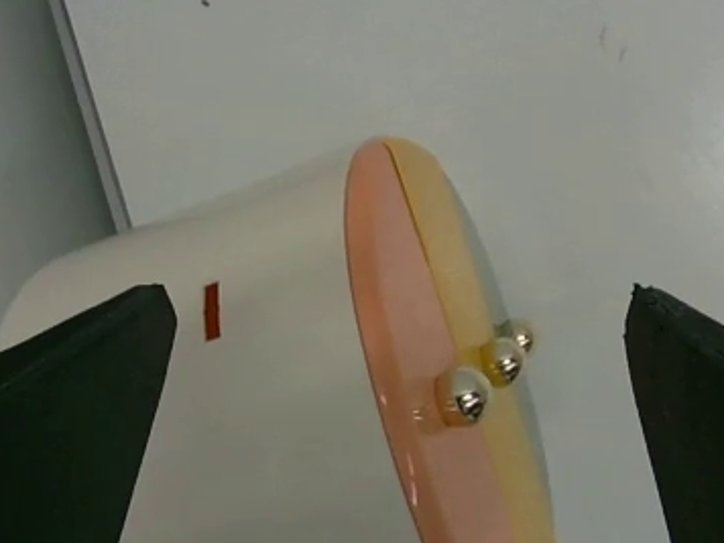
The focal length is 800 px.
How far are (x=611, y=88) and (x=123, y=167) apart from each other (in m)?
0.344

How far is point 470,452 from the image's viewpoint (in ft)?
0.985

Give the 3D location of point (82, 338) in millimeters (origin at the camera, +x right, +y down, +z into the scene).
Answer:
(-40, 9, 120)

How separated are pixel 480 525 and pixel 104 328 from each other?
0.659 ft

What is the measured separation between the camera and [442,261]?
329mm

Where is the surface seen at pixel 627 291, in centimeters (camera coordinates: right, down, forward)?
(16.3, 1.2, 48.0)

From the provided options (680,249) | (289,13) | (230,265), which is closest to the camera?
(230,265)

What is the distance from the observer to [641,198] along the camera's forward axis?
47.3cm

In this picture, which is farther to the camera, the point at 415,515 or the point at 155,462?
the point at 155,462

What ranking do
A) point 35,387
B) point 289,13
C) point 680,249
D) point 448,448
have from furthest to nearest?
point 289,13 > point 680,249 > point 448,448 > point 35,387

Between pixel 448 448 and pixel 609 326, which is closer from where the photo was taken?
pixel 448 448

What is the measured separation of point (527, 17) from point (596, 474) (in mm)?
289

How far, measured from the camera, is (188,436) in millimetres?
292

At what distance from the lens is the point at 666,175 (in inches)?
18.39

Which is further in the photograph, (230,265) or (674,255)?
(674,255)

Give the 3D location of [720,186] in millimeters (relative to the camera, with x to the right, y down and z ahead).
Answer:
(215, -51, 458)

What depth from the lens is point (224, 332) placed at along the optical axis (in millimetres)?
294

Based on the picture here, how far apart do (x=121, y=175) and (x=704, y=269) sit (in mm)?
402

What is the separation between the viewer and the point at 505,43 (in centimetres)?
49.1

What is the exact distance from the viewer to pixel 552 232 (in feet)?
1.613

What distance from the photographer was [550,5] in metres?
0.481

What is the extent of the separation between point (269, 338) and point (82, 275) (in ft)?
0.346

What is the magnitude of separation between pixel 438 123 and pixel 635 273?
156mm
